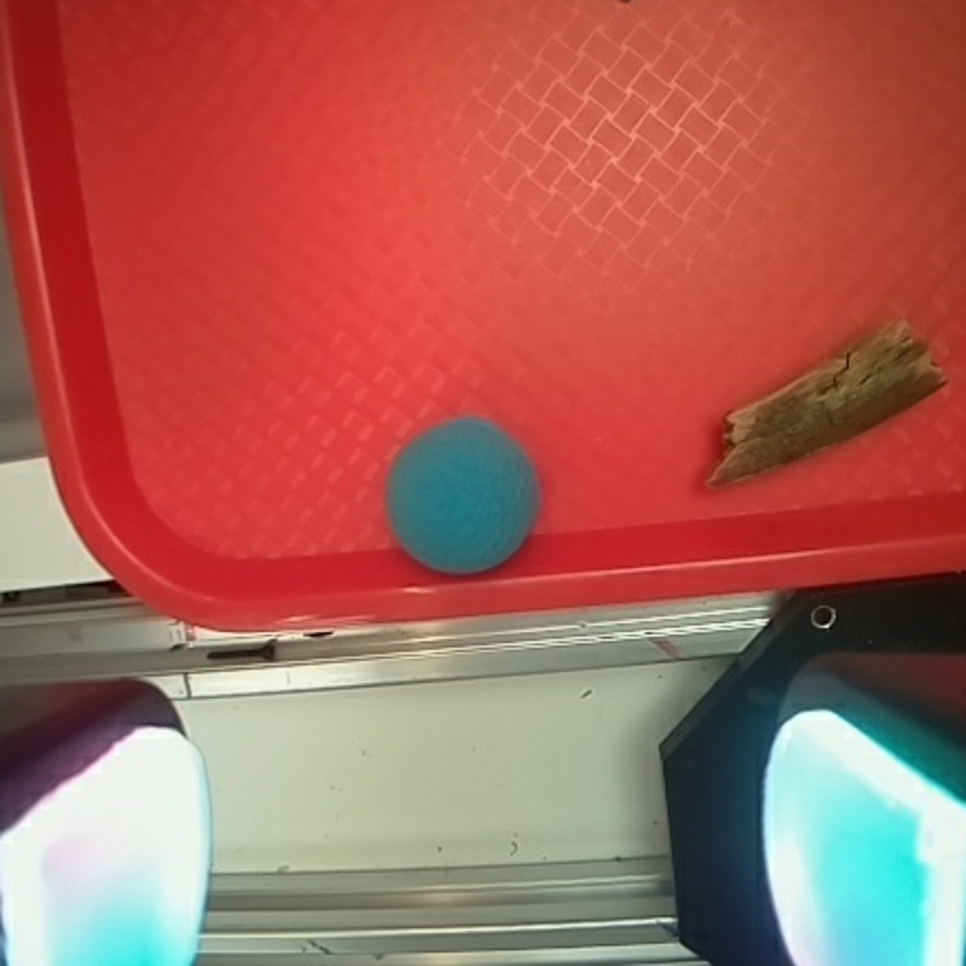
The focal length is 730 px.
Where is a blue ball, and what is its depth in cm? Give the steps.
Location: (463, 489)
Edge pixels: (408, 444), (513, 549)
Size in the image = √((513 - 408)² + (549 - 444)²) = 148 px
Physical size ≈ 4.3 cm
Distance from the camera = focal length × physical size / size in the image = 730 × 4.3 / 148 = 21.2 cm
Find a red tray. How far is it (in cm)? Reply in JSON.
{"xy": [354, 184], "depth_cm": 22.1}
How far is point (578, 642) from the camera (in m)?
0.241
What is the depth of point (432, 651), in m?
0.247
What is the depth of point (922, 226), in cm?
20.4
